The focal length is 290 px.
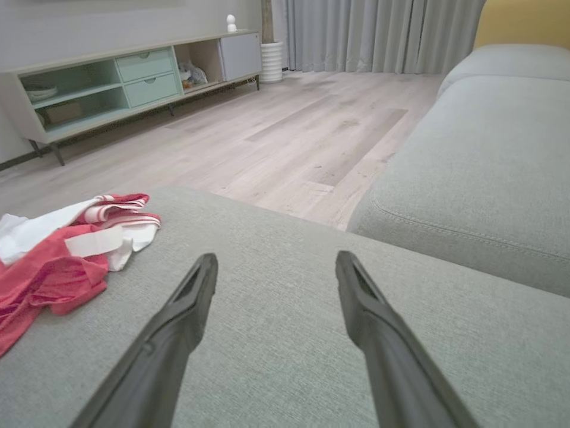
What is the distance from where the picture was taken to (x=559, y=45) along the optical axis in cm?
187.7

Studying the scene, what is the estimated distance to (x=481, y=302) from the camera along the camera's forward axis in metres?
0.257

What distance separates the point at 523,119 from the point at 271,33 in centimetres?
290.7

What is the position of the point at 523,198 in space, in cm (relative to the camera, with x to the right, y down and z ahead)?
(33.6, -2.2, 42.3)

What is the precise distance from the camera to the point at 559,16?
183.8 cm

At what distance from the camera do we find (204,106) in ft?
8.183

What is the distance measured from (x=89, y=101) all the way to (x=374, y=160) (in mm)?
1837

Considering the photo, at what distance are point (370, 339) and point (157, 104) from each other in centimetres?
227.9

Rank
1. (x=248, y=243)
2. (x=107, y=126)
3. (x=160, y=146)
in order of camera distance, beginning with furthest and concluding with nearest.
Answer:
(x=107, y=126) → (x=160, y=146) → (x=248, y=243)

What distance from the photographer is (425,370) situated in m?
0.061

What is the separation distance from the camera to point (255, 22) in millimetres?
3026

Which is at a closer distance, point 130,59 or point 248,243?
point 248,243

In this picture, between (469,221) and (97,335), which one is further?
(469,221)

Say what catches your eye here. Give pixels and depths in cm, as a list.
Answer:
- garment (27,267): 28.7 cm
- grey sofa seat (515,154): 52.2 cm
- low cabinet (129,78): 181.7 cm

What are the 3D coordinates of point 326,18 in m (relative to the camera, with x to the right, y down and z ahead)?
(0.439, -2.062, 3.269)

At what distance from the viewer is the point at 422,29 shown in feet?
9.527

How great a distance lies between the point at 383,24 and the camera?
3.034m

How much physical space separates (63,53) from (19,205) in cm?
108.4
